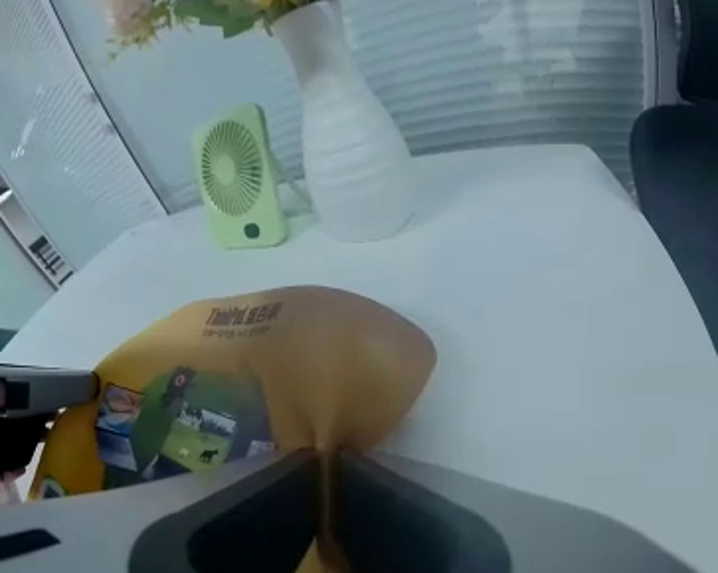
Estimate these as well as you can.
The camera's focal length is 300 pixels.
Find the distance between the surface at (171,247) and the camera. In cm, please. 48.1 cm
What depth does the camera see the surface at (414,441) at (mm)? 135 mm
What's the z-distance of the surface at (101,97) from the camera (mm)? 521 mm
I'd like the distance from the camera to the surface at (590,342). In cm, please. 14.3 cm
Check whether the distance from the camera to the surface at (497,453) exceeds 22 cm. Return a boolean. false
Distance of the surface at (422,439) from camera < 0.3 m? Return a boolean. true
